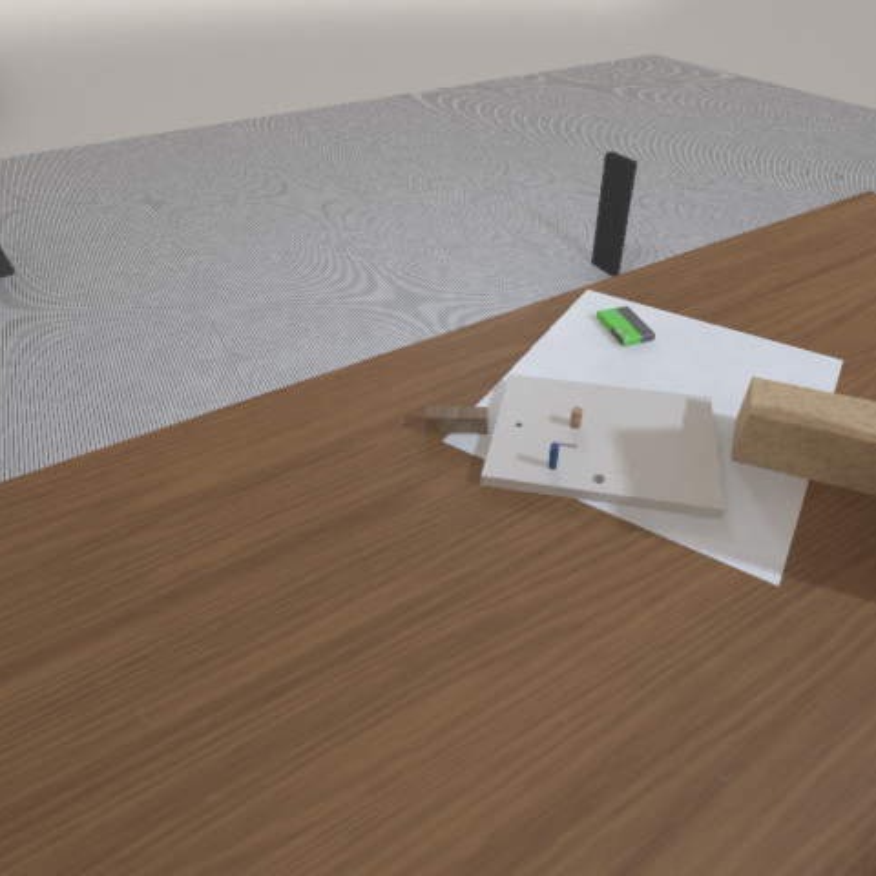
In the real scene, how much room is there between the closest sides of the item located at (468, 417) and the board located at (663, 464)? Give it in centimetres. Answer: 0.6
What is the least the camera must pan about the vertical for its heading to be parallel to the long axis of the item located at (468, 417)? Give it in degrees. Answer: 82
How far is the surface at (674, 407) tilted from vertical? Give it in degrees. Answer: 90
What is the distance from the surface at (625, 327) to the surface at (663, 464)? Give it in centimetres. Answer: 20.8
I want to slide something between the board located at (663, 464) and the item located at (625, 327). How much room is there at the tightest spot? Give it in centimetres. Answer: 8.3
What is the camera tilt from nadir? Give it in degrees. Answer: 47
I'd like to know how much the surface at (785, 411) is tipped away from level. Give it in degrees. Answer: 1
